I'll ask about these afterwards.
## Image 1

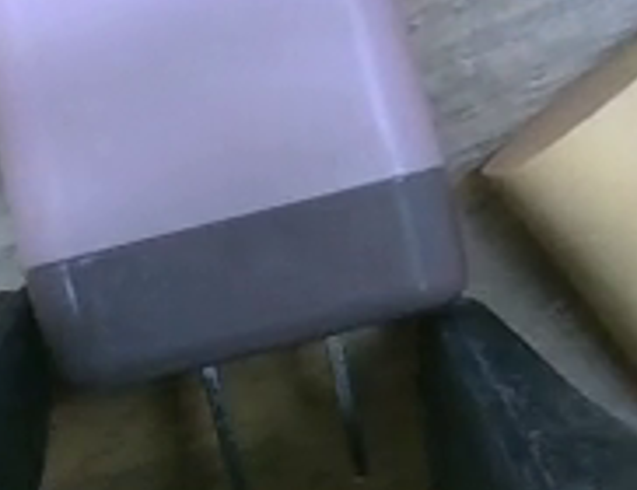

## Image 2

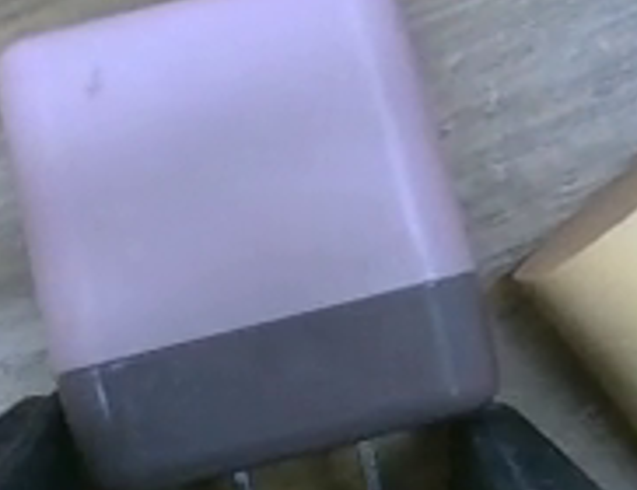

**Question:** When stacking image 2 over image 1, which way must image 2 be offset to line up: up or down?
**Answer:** up

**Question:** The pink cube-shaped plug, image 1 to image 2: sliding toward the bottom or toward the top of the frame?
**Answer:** toward the bottom

